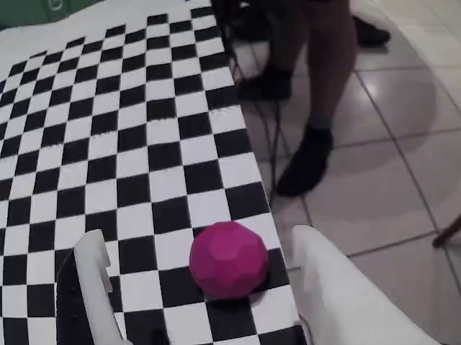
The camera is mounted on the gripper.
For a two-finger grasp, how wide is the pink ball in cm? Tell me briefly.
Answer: It measures about 3.2 centimetres.
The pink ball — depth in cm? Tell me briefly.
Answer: The pink ball sits about 15.2 centimetres away.
